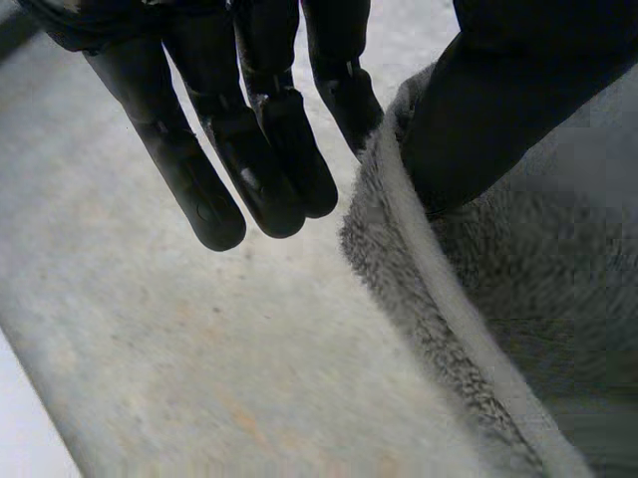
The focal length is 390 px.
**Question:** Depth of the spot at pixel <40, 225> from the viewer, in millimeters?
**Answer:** About 802 mm

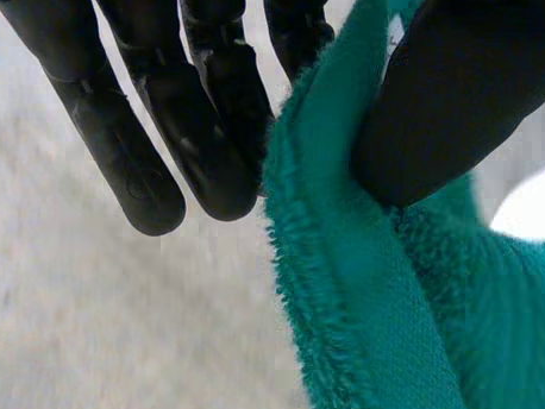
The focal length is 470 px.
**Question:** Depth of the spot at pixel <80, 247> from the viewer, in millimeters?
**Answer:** About 640 mm

